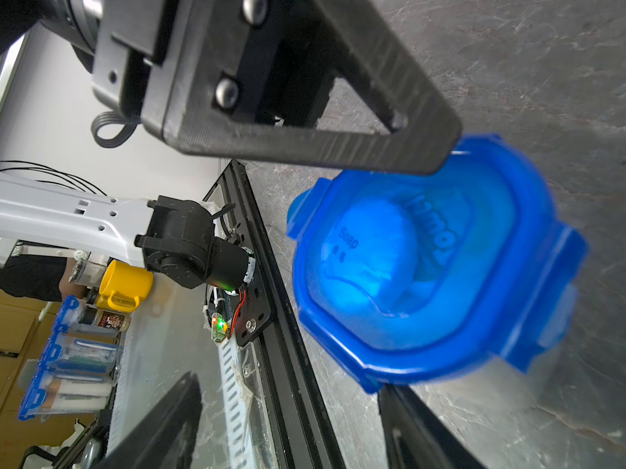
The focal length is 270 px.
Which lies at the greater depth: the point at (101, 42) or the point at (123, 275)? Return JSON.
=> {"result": "point at (123, 275)"}
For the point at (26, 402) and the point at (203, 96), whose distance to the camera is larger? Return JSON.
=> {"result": "point at (26, 402)"}
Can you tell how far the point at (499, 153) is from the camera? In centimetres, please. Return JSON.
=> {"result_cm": 8.6}
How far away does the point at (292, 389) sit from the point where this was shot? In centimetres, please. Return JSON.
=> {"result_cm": 26.9}
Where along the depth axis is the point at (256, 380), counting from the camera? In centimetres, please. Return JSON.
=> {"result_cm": 30.0}
